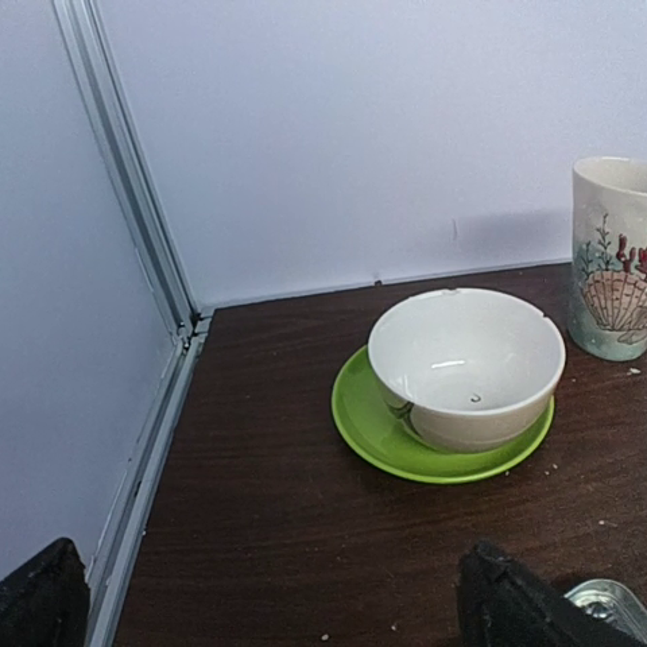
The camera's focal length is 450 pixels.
To make the centring error on the patterned mug worse, should the camera be rotated right or left?
left
Judging by the camera image, is 'the gripper is not to the right of the patterned mug' false or true?
true
